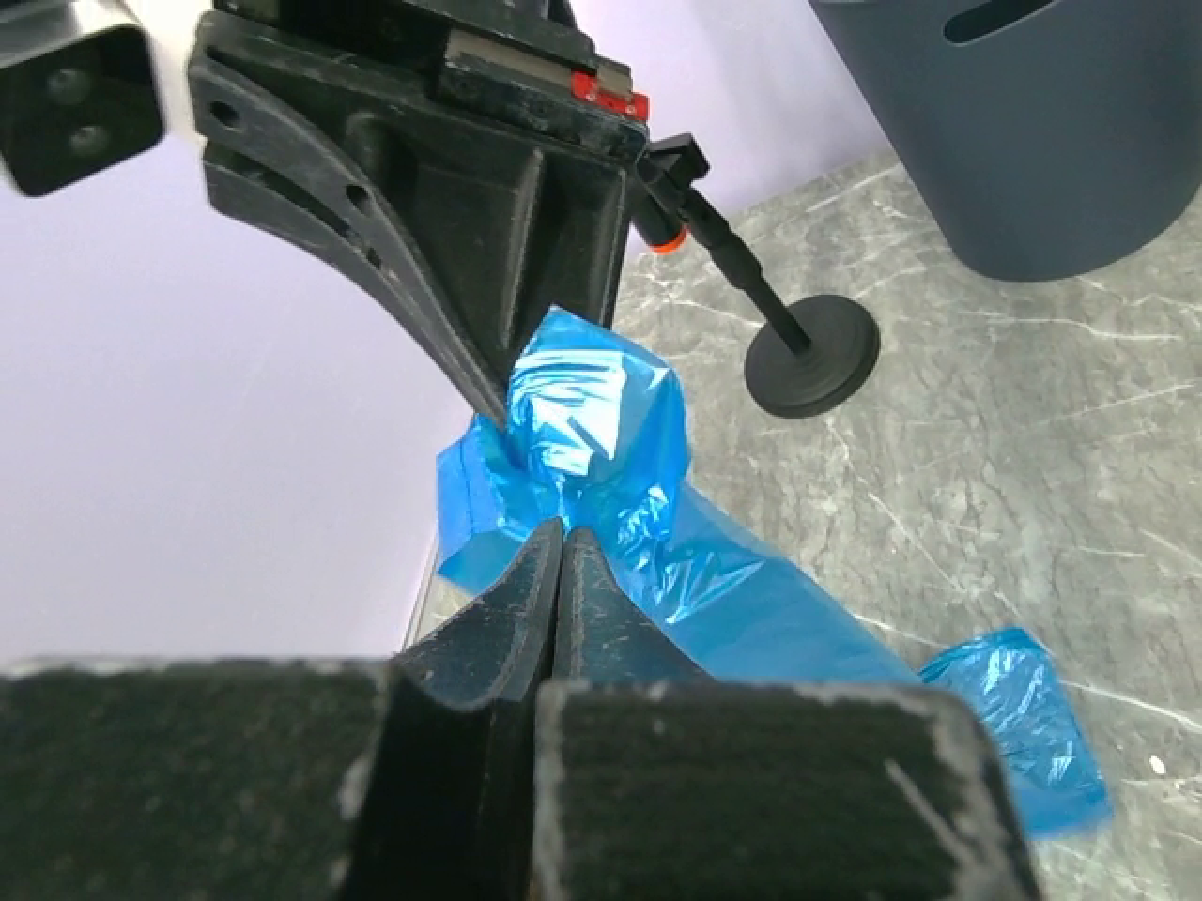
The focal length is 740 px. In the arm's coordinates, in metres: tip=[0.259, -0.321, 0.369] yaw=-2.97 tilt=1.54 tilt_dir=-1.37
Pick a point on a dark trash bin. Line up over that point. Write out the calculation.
Dark trash bin: at (1041, 121)
Going straight down, the gripper lands at: (645, 590)
Error right in the image ≈ 0.143 m
Error up in the image ≈ 0.304 m
Image right, in the arm's axes = (cos(yaw), sin(yaw)) = (cos(-2.97), sin(-2.97)) = (-0.985, -0.171)
Image up, in the arm's axes = (-sin(yaw), cos(yaw)) = (0.171, -0.985)
Move = error right × image right + error up × image up = 0.143 × (-0.985, -0.171) + 0.304 × (0.171, -0.985) = (-0.089, -0.324) m
Goal = tip + move = (0.259, -0.321) + (-0.089, -0.324) = (0.170, -0.645) m
Distance to move = √((-0.089)² + (-0.324)²) = 0.336 m
Lined up before the move (within 0.02 m)? 0.336 ≥ 0.02, so no
